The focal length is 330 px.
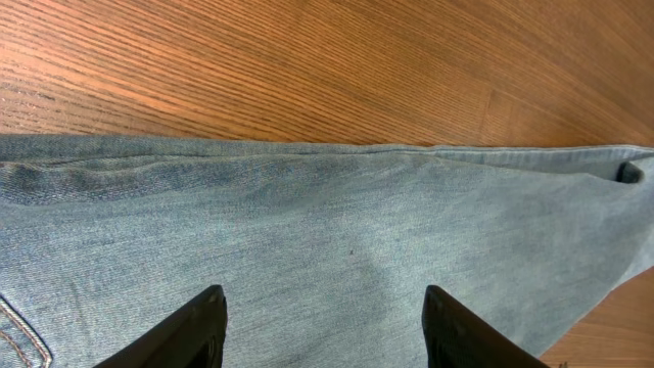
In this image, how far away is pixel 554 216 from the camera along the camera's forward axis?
31.3cm

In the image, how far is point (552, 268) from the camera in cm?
31.9

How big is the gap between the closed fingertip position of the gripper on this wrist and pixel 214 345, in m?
0.031

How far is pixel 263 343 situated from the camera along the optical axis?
0.196m

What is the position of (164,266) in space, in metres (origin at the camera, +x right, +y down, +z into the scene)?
(-0.084, 0.042, 0.170)

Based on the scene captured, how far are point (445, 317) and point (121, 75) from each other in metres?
0.169

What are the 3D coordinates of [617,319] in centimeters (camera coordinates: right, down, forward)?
(33.9, 15.7, 38.4)

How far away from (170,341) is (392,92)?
0.650 feet

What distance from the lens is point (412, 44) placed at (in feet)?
0.743

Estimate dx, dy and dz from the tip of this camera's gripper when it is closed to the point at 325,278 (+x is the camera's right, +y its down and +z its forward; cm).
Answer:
(-0.1, 2.6, 11.6)

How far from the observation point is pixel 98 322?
15.9 cm

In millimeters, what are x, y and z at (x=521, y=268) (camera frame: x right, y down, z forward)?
(175, 75, 297)

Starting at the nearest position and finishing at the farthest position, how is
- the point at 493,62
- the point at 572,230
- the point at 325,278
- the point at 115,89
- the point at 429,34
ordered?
the point at 115,89
the point at 325,278
the point at 429,34
the point at 493,62
the point at 572,230

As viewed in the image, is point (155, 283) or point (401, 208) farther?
point (401, 208)

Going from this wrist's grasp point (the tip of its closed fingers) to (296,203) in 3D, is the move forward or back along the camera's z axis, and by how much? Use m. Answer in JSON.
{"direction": "forward", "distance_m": 0.103}

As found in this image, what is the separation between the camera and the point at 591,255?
347 millimetres

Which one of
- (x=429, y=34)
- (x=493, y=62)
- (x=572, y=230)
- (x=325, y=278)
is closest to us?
(x=325, y=278)

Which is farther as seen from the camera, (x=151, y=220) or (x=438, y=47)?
(x=438, y=47)

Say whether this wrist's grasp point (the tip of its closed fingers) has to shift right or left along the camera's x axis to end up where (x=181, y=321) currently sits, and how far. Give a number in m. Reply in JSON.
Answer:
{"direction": "left", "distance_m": 0.030}

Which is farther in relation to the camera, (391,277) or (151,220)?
(391,277)

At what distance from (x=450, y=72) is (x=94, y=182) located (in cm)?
23.2

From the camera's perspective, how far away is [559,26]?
29.5cm

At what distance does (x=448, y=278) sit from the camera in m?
0.258

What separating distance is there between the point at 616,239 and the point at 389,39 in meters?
0.355

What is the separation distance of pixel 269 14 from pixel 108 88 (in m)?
0.090

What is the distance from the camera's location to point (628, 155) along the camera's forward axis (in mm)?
359
